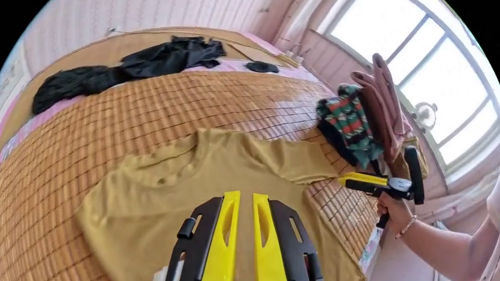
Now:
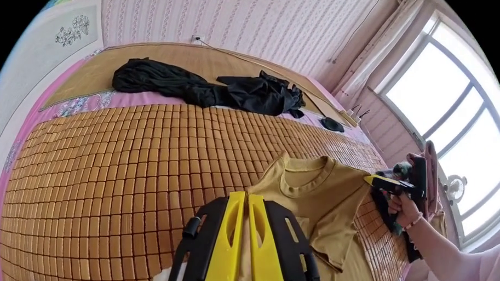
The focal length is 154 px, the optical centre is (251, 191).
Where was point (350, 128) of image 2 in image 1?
[289, 69]
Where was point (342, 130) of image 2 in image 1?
[276, 70]
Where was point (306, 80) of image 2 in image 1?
[237, 34]
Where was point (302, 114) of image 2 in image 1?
[218, 63]
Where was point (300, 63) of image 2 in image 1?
[228, 20]
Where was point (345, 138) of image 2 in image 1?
[281, 78]
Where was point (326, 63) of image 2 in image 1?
[258, 14]
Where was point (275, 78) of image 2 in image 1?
[187, 38]
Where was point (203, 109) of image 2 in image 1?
[98, 95]
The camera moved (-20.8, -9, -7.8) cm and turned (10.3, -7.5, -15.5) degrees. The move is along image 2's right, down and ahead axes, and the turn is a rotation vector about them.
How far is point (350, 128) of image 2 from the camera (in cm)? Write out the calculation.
In image 1: (289, 69)
Lens distortion: too large to triangulate
Depth by eye ≈ 110.5 cm
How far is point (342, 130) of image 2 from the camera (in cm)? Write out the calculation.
In image 1: (276, 70)
Lens distortion: too large to triangulate
Depth by eye ≈ 95.1 cm
